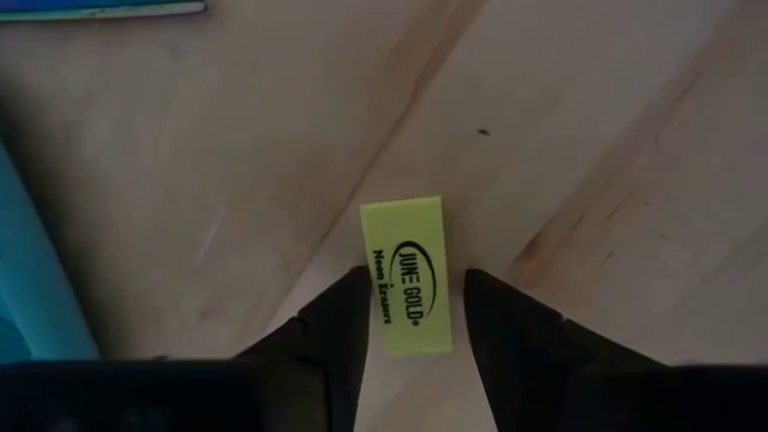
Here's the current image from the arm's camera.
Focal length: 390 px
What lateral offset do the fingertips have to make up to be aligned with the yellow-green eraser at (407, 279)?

left: 4 mm

